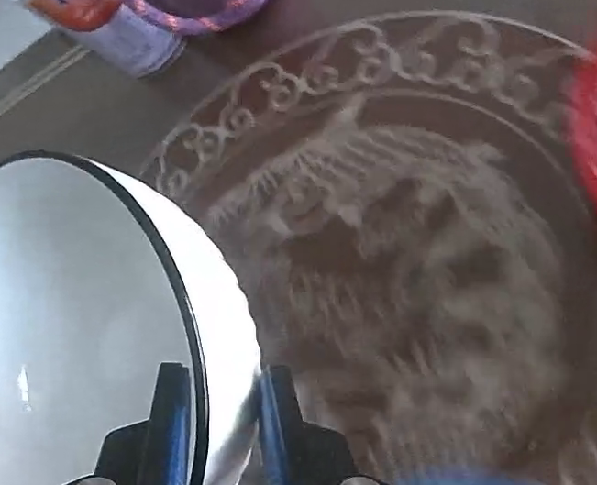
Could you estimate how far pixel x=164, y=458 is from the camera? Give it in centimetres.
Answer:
Roughly 8.5 cm.
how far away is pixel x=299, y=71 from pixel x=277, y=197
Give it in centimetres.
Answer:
Roughly 8.0 cm.
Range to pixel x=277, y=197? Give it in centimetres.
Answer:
It's about 30.6 cm away.
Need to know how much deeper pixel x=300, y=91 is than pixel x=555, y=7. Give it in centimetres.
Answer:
Depth difference is 7.0 cm.
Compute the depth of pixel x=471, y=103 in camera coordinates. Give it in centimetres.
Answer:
That's 26.2 cm.
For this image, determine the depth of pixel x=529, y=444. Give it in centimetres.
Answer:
The camera is 20.4 cm from pixel x=529, y=444.
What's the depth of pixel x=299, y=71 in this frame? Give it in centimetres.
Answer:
The camera is 32.5 cm from pixel x=299, y=71.
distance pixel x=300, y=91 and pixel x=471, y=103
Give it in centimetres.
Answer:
They're about 10.4 cm apart.
